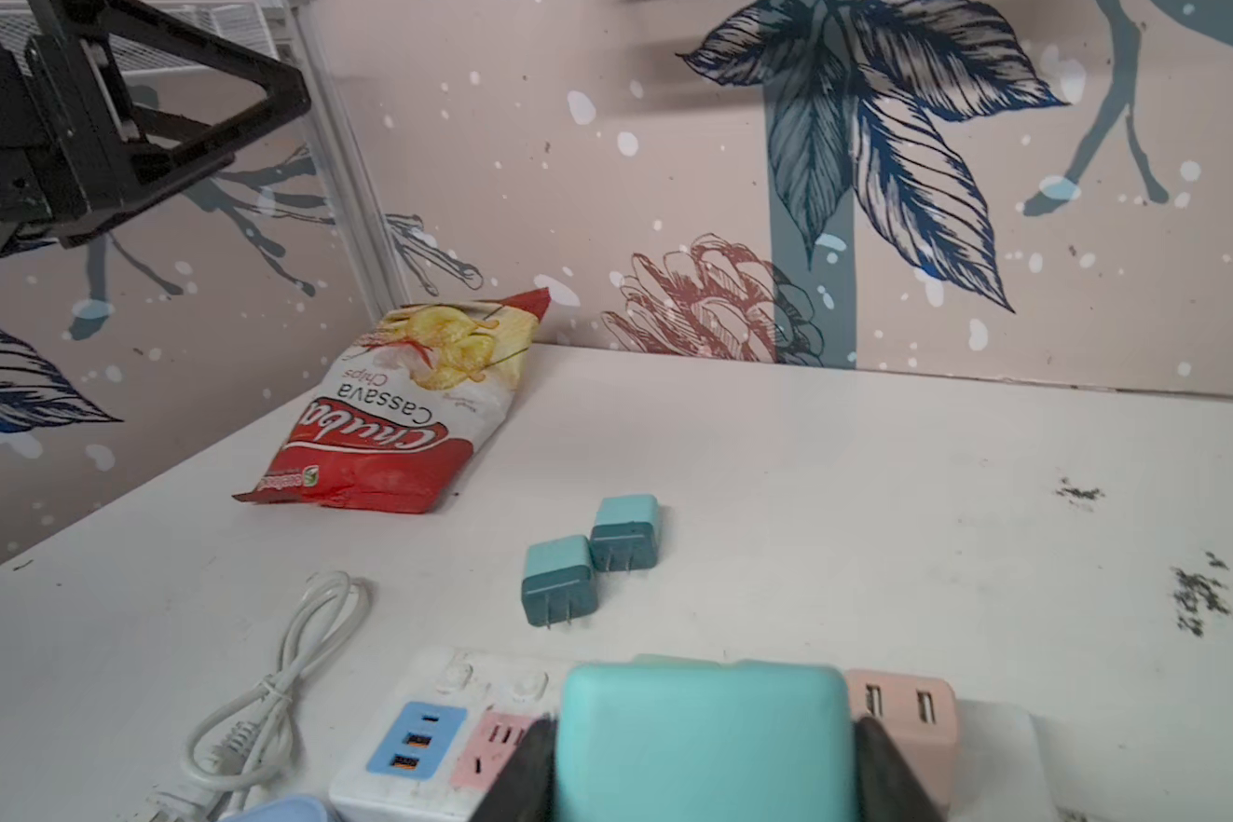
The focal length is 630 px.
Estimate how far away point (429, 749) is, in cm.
28.5
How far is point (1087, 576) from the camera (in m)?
0.362
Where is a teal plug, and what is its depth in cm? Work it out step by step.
Pixel: (624, 537)
Edge pixels: (623, 496), (623, 569)
Span in pixels = 569 − 496 = 73 px
Real span ≈ 4.5 cm
Depth = focal length × real span ÷ span in pixels = 630 × 4.5 ÷ 73 = 38.8 cm
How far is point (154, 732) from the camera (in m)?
0.347
